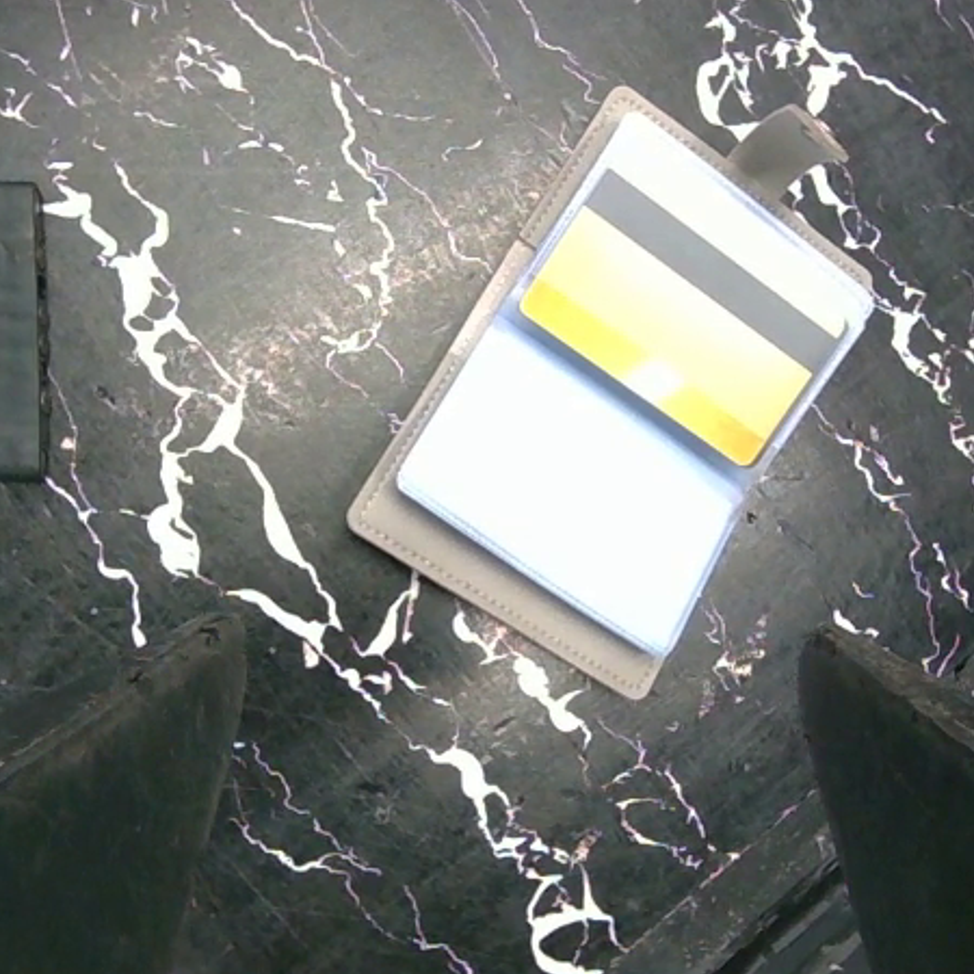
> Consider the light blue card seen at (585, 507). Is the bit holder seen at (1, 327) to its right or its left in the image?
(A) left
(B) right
(A) left
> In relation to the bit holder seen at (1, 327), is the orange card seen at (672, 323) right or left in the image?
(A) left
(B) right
(B) right
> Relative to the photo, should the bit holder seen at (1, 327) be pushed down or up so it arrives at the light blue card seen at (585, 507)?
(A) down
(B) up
(A) down
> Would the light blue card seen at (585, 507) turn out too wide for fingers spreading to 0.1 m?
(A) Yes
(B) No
(B) No
